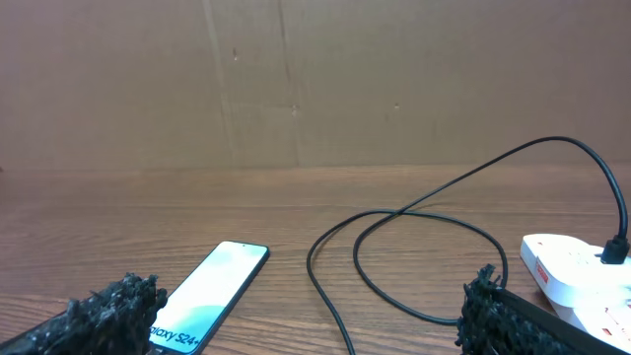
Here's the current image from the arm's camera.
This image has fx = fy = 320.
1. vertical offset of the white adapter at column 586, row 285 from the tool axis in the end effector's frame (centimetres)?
Move the gripper 11.6 centimetres down.
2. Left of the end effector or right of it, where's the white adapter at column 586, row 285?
For the white adapter at column 586, row 285, it's right.
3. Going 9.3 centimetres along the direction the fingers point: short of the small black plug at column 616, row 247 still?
Yes.
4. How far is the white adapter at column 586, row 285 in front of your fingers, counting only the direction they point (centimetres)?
That'd be 12.6 centimetres.
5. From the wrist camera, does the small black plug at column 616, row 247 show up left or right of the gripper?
I'm going with right.
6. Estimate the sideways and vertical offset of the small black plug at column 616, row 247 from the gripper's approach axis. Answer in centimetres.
Move 24.4 centimetres right and 8.7 centimetres down.
